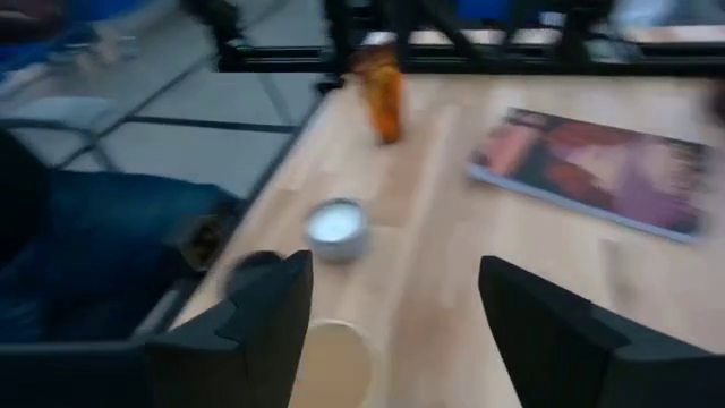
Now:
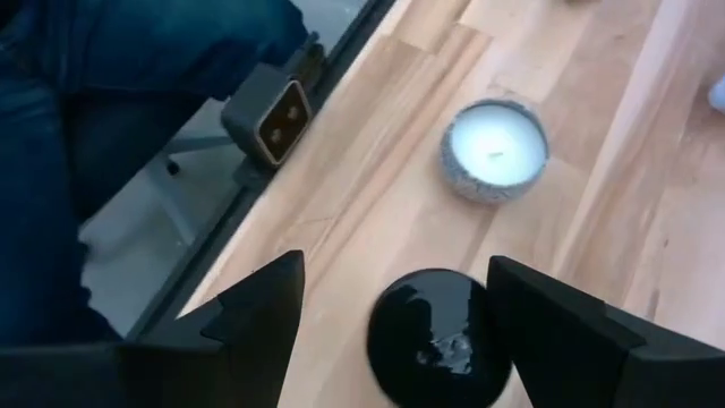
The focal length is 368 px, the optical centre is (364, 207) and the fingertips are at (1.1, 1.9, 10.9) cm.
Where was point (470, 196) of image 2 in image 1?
[331, 257]
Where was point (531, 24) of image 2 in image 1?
[360, 162]
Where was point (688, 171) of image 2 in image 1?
[466, 213]
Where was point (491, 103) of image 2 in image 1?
[330, 204]
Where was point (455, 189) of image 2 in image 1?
[321, 256]
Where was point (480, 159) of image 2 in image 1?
[326, 231]
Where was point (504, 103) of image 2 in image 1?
[338, 201]
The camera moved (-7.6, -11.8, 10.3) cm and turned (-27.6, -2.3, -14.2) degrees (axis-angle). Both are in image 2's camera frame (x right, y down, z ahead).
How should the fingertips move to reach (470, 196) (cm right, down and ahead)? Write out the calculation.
Match in image 1: (331, 257)
Lens distortion: small
Without the rotation = (331, 257) rotated by (27.6, 2.3, 14.2) degrees = (356, 67)
Shift in y = 67 - 196 = -129 px
Pixels from centre = 67 - 207 = -140 px
Depth = (focal length * move down - pixels from centre * move ahead) / shift = (368 * (-11.8) - (-140) * 10.3) / (-129) = (-4342.4 - (-1442)) / (-129) = -2900.4 / (-129) = 22.5 cm
Right of the camera = (x - centre x) * depth / focal length = (470 - 364) * 22.5 / 368 = 6.5 cm
Down from the camera = (y - centre y) * depth / focal length = (196 - 207) * 22.5 / 368 = -0.7 cm
Offset = (right, down, depth) - fingertips = (6.5, -0.7, 22.5) - (1.1, 1.9, 10.9) = (5.4, -2.6, 11.6) cm
Between the fingers? no
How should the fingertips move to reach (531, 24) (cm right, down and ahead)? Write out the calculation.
Match in image 1: (360, 162)
Lens distortion: small
Without the rotation = (360, 162) rotated by (27.6, 2.3, 14.2) degrees = (414, -42)
Shift in x = 414 - 531 = -117 px
Pixels from centre = 414 - 364 = 50 px
Depth = (focal length * move right - pixels from centre * move ahead) / shift = (368 * (-7.6) - 50 * 10.3) / (-117) = (-2796.8 - 515) / (-117) = -3311.8 / (-117) = 28.3 cm
Right of the camera ≈ 13.0 cm
Down from the camera ≈ -14.2 cm
Offset = (right, down, depth) - fingertips = (13.0, -14.2, 28.3) - (1.1, 1.9, 10.9) = (11.9, -16.1, 17.4) cm
Between the fingers? no
